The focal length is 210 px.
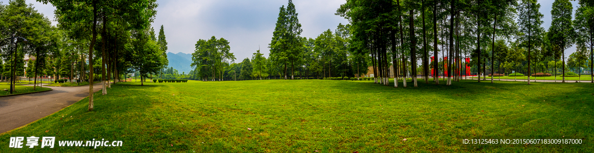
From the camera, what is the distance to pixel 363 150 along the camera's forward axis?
5.40 m

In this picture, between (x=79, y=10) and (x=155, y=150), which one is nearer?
(x=155, y=150)

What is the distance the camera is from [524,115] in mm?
8070

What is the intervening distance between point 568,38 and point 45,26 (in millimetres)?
56930

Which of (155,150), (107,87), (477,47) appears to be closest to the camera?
(155,150)

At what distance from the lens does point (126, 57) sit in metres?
28.7

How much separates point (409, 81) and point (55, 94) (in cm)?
3857

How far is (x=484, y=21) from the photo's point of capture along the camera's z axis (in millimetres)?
19359

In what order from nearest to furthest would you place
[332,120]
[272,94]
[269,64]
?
[332,120], [272,94], [269,64]

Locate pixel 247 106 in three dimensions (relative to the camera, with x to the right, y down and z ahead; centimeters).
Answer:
(-265, 162, 1134)

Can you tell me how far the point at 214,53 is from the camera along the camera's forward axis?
5644 cm

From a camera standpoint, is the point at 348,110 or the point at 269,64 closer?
the point at 348,110

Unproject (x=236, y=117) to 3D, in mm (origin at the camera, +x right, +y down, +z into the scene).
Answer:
(-2520, 1724, 8711)

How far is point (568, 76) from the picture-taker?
48.8 meters

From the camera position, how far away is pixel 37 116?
9.57 meters

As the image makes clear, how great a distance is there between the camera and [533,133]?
600cm

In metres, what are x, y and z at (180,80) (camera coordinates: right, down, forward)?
(-24.91, 0.93, 44.66)

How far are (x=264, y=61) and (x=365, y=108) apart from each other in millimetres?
54803

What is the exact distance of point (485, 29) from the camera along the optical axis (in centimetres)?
1900

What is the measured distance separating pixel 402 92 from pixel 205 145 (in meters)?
14.9

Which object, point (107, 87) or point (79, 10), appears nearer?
point (79, 10)

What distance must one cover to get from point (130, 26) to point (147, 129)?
8899mm

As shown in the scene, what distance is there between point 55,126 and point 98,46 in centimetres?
2291
